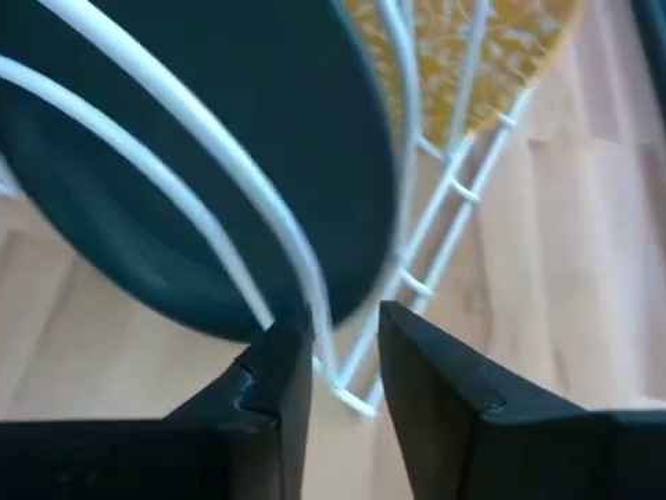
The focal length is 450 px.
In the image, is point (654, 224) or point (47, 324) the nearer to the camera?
point (47, 324)

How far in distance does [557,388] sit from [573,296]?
0.06m

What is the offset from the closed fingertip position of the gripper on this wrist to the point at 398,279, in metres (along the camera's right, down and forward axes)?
(0.030, -0.001, 0.143)

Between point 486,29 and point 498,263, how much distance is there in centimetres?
12.4

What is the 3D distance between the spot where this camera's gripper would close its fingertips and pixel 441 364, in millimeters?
37

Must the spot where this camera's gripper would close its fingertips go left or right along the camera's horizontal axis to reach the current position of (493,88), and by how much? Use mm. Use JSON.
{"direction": "right", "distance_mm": 76}

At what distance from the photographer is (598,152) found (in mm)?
309

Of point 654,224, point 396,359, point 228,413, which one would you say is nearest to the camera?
point 228,413

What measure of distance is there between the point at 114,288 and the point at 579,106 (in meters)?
0.33

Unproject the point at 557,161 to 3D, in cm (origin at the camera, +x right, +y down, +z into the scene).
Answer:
(14.8, -5.8, 30.2)

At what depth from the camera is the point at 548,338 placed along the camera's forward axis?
0.24 meters

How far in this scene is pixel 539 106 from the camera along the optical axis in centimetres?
32.4

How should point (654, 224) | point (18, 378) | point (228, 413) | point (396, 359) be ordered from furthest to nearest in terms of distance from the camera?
point (654, 224)
point (18, 378)
point (396, 359)
point (228, 413)

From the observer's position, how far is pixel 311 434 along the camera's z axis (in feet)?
0.70

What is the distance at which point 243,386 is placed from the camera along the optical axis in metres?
0.07

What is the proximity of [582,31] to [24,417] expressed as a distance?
0.46m

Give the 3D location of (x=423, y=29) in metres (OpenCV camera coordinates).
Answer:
(0.048, -0.117, 0.240)

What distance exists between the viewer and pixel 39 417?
0.21 m

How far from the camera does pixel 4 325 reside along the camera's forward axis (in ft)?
0.74

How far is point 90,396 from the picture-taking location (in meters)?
0.21

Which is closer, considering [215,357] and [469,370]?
[469,370]

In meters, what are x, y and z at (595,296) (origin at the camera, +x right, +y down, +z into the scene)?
(0.148, 0.026, 0.258)

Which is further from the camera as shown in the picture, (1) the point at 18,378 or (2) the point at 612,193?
(2) the point at 612,193

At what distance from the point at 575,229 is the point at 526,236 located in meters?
0.03

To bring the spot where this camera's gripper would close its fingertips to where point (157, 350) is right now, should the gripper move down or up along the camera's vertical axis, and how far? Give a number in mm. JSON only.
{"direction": "down", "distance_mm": 33}

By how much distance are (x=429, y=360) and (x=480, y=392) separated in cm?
1.1

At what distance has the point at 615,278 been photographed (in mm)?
264
